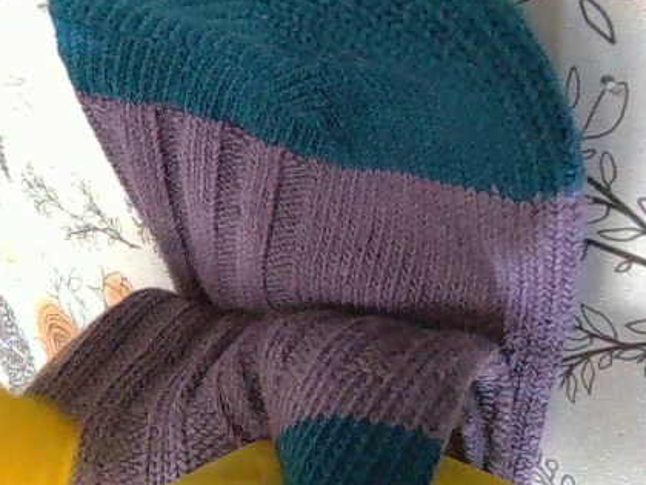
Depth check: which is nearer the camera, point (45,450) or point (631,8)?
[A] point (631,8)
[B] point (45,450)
A
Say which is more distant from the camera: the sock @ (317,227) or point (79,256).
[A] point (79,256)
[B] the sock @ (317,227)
A
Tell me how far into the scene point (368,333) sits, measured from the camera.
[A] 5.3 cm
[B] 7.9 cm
B
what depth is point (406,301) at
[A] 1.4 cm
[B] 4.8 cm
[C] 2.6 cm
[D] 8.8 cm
D
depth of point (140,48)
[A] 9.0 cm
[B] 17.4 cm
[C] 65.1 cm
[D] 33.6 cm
A
